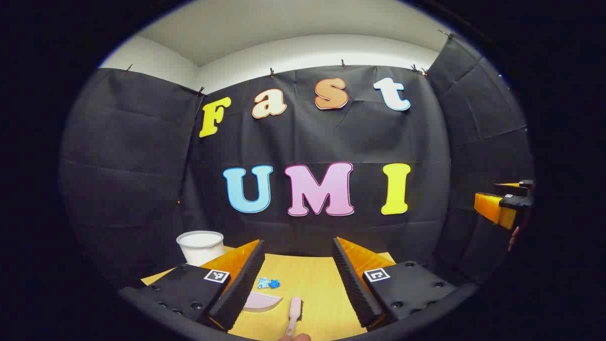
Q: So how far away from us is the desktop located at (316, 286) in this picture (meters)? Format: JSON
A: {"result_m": 0.509}
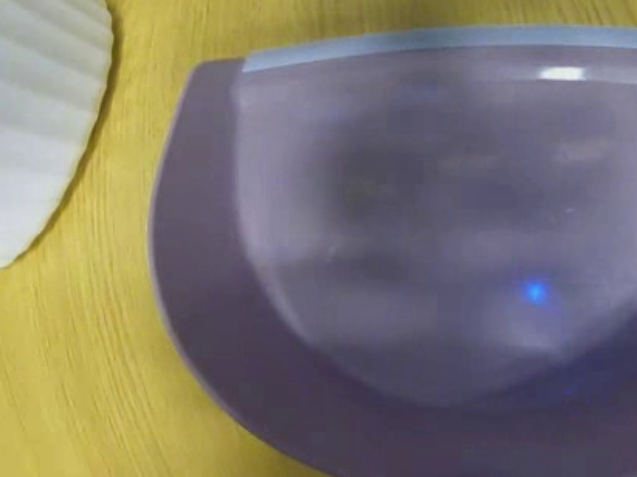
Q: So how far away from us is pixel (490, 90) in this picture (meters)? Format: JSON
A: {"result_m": 0.154}
